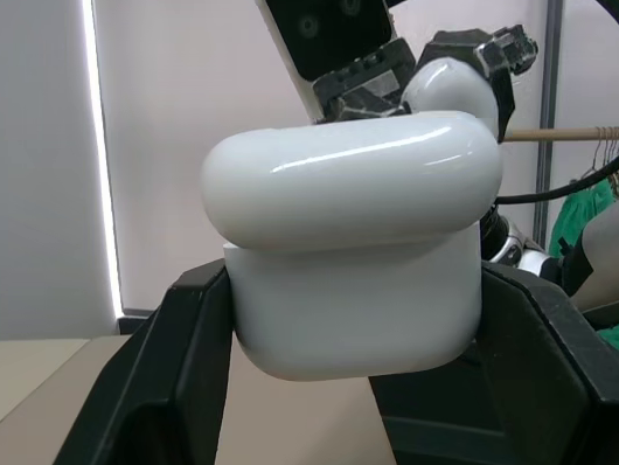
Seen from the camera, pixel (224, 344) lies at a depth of 3.5 inches.
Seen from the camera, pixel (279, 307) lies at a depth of 3.5 inches.
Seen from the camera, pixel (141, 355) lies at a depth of 2.6 inches.
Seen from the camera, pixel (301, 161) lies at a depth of 3.0 inches.
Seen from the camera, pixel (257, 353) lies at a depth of 3.7 inches.
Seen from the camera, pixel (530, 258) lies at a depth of 12.1 inches.
